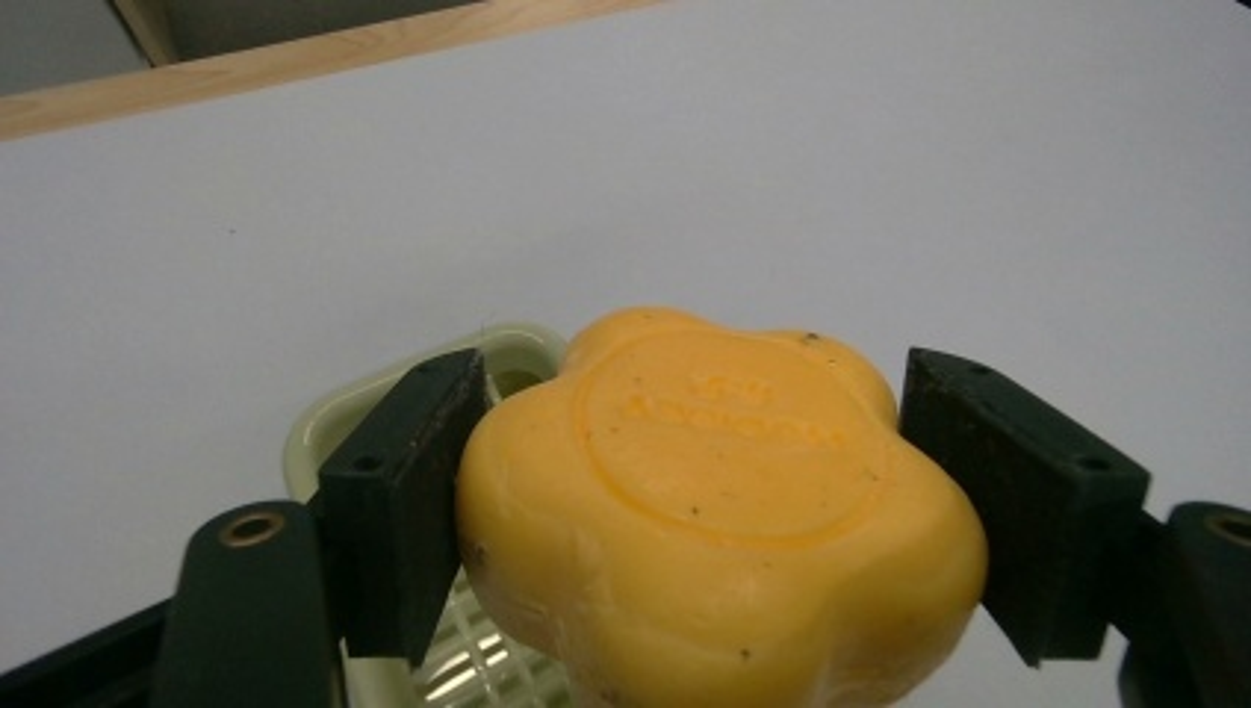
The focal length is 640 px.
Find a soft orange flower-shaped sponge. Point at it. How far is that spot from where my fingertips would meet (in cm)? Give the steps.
Where the fingertips would meet: at (680, 396), depth ≈ 11.4 cm
Soft orange flower-shaped sponge: at (724, 547), depth ≈ 6.2 cm
Forward = object depth - fingertip depth = 6.2 - 11.4 = -5.2 cm
Right of the fingertips ≈ 0.0 cm
Down from the fingertips ≈ 1.1 cm
Total distance = √(forward² + right² + down²) = √((-5.2)² + 0.0² + 1.1²) = 5.3 cm
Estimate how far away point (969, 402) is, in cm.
8.1
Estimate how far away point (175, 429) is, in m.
0.203
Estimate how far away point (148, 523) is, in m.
0.186
